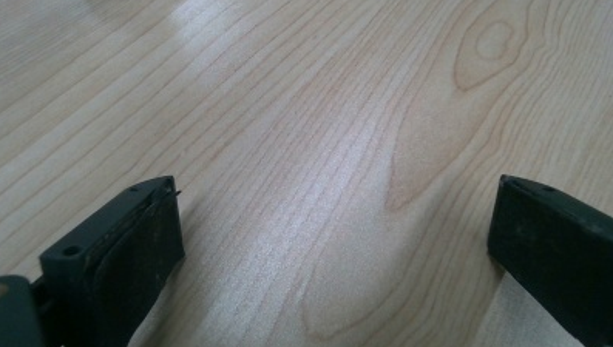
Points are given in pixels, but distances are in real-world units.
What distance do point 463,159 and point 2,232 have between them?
0.476 ft

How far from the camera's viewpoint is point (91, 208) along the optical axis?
0.10 metres

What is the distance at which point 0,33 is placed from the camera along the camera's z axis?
135 mm

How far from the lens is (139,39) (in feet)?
0.44

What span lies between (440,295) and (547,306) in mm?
25

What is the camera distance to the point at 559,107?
121 millimetres

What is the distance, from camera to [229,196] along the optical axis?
4.08 inches

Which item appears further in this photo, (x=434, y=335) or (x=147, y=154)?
(x=147, y=154)

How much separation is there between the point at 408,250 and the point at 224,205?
56mm

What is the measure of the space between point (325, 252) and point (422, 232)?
0.03 m

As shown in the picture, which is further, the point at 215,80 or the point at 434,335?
the point at 215,80

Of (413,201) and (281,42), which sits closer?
(413,201)

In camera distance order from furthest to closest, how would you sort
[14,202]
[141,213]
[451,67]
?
[451,67] > [14,202] > [141,213]

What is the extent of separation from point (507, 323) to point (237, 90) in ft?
0.36

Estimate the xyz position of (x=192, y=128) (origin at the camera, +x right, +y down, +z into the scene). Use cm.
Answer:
(-3.9, -1.5, 11.5)

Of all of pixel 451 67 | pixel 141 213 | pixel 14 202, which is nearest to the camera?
pixel 141 213

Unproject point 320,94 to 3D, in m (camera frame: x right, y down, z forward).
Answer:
(0.005, -0.029, 0.122)

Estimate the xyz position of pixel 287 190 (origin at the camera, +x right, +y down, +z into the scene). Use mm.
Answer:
(-6, 5, 105)

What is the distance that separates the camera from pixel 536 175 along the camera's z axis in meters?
0.11

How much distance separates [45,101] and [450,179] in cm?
14.4

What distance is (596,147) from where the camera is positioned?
0.11 m

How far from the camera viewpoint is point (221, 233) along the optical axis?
0.10m

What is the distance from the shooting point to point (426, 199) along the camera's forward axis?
0.341 feet
